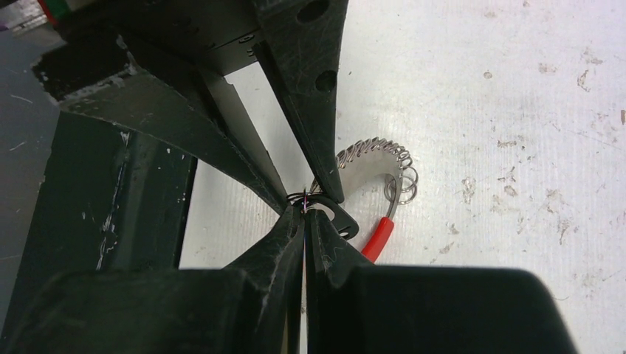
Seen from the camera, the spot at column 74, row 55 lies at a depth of 3in.
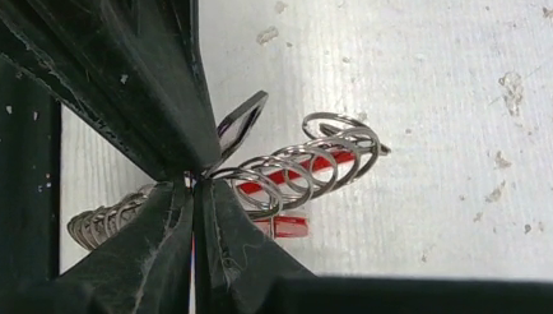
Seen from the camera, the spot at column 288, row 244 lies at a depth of 11in.
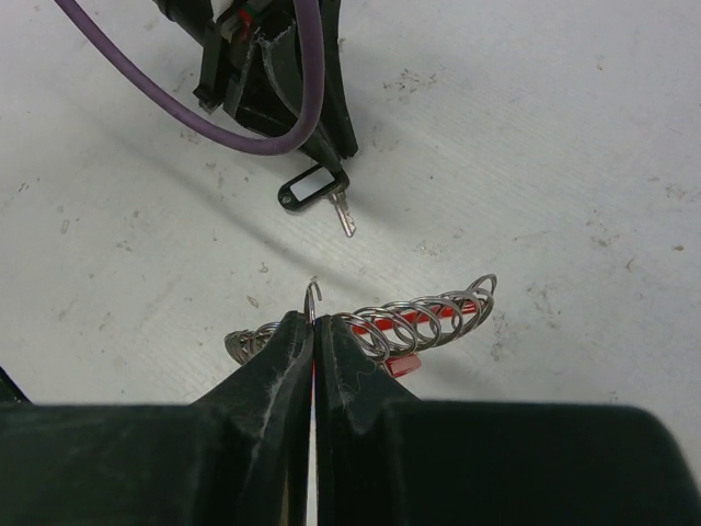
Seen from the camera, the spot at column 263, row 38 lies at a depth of 9in.
